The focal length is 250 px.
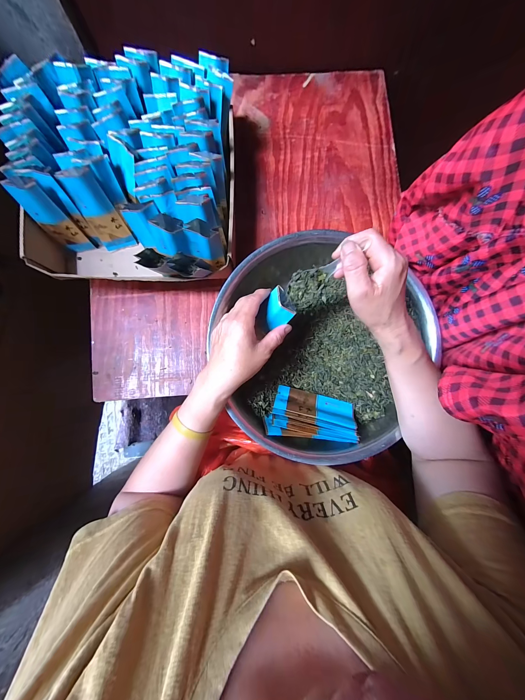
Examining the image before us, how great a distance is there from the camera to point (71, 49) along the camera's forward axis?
43.3 cm

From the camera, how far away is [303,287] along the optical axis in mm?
307

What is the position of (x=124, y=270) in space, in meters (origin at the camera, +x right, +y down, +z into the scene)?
(-0.258, -0.147, 0.459)

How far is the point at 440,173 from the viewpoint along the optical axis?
298 millimetres

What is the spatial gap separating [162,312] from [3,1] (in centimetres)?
51.6

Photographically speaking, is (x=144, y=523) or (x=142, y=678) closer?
(x=142, y=678)

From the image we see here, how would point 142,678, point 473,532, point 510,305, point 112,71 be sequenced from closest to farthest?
point 142,678 → point 473,532 → point 510,305 → point 112,71

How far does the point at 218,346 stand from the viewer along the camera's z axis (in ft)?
1.03

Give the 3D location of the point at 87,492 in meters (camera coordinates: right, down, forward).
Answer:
(-0.497, 0.405, 0.700)

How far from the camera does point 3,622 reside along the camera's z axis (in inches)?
12.53

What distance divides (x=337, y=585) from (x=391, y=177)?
63.9 cm

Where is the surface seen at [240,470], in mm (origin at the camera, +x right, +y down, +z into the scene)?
(-29, 154, 315)

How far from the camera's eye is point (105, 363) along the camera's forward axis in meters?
0.44

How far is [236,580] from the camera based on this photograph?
0.671 ft

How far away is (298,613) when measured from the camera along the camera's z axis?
19.3 centimetres

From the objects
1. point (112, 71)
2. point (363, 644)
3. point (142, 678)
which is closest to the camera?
point (142, 678)

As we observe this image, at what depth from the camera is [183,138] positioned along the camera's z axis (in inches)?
14.42

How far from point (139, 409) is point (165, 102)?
33.90 inches

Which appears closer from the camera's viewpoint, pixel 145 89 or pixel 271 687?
pixel 271 687

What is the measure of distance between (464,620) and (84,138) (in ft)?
2.23

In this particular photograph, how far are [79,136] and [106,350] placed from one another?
32.6 centimetres

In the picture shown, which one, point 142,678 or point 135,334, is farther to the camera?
point 135,334

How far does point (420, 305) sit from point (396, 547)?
0.31 metres
